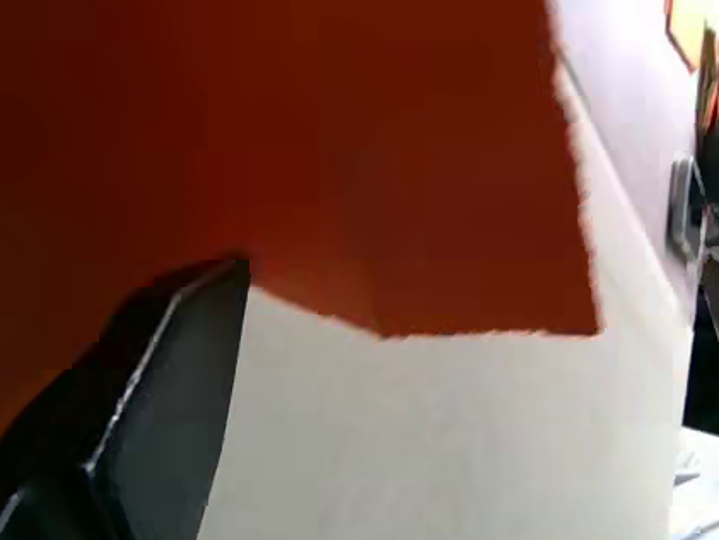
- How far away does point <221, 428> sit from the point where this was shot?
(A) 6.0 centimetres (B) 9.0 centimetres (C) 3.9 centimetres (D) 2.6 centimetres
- B
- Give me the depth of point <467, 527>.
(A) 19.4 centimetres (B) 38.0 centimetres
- A
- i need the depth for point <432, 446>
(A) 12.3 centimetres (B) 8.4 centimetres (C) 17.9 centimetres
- C
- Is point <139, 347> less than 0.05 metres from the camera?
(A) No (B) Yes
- A
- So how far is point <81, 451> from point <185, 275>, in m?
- 0.030 metres
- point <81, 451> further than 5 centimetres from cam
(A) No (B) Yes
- B
